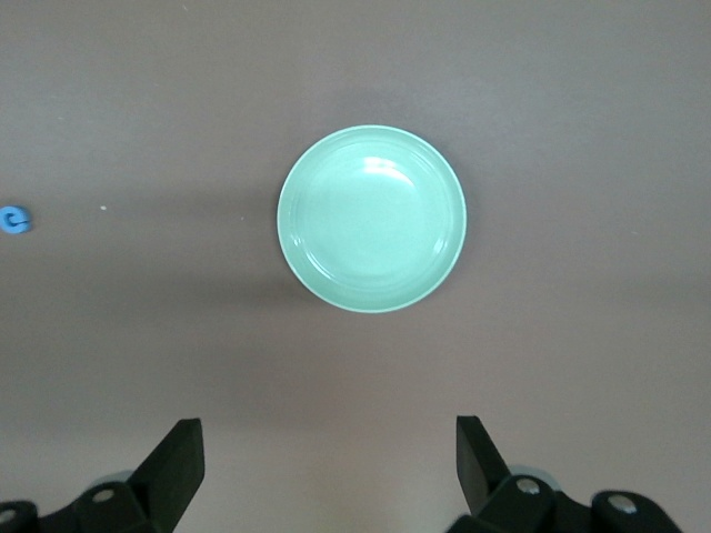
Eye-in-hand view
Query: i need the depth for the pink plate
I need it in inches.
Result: Pink plate not visible
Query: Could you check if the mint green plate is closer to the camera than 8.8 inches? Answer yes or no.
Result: No
